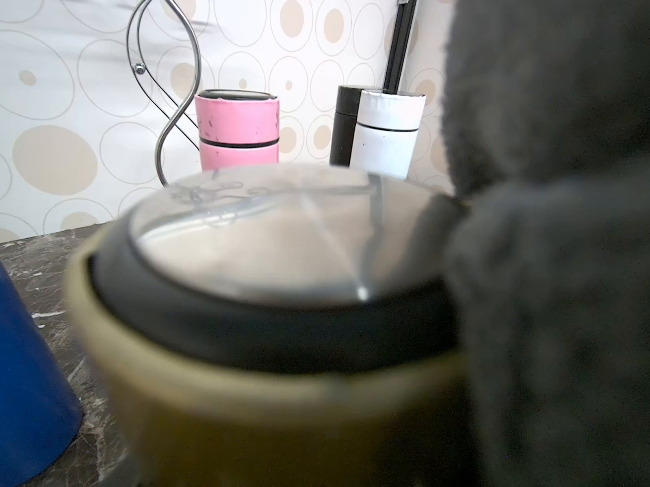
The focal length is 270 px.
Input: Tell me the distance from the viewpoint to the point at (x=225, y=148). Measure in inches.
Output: The point at (x=225, y=148) sits about 7.4 in away.
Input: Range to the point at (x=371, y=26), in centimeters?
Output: Approximately 67.3 cm.
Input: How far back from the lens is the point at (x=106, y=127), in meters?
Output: 0.421 m from the camera.
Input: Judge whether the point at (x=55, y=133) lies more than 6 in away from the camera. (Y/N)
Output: Y.
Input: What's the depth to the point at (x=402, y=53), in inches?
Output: 28.8 in, roughly.
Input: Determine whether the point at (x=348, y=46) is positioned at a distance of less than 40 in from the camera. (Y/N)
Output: Y.
